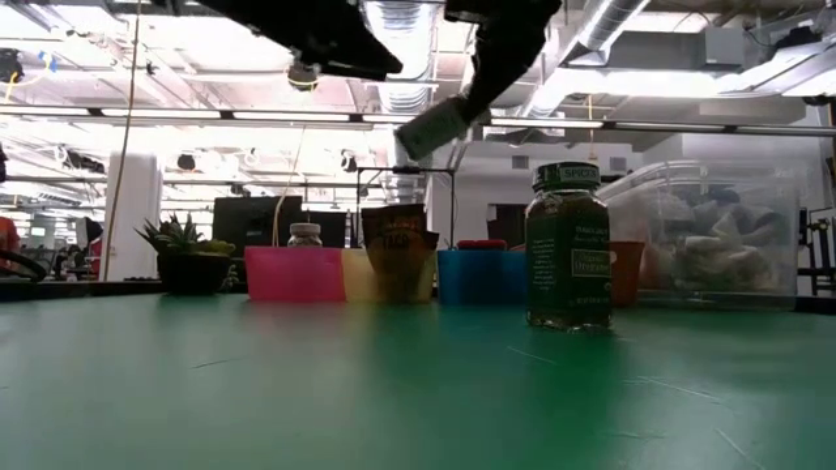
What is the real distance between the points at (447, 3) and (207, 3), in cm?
23.0
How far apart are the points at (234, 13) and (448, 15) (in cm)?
21.8
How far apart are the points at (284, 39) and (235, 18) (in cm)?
4.6
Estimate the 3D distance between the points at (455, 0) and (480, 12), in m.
0.03
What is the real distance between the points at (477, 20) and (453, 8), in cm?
3.9
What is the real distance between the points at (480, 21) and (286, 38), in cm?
20.8
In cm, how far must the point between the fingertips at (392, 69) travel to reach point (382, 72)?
3.0
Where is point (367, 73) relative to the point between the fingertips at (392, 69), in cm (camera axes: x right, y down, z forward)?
-2.9, -0.4, 2.1
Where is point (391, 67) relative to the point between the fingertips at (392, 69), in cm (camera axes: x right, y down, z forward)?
0.1, 1.1, -3.6
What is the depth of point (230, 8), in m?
0.39
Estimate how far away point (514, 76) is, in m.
0.43
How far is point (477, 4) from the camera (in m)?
0.43
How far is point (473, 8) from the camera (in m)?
0.44
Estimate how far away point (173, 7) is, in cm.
37.7
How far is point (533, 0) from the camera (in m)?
0.43
